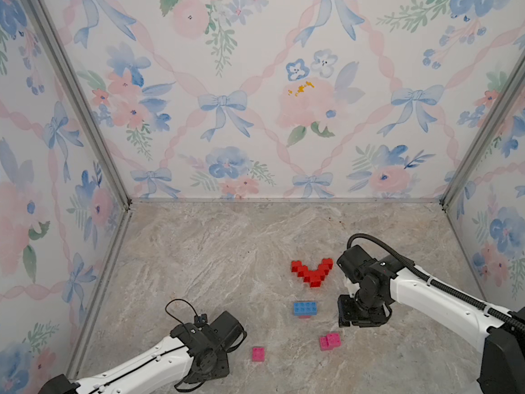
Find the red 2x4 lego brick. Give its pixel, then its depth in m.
(310, 275), 1.009 m
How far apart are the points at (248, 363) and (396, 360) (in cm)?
38.3
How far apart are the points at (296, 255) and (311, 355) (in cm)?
32.0
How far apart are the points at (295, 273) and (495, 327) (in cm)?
61.3
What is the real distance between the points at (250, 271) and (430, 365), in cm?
55.2
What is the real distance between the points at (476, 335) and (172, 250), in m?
0.870
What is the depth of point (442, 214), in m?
1.218
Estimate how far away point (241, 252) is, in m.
1.091
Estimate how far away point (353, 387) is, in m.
0.834
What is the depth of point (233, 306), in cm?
97.0
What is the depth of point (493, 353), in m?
0.446
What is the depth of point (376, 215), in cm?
119.7
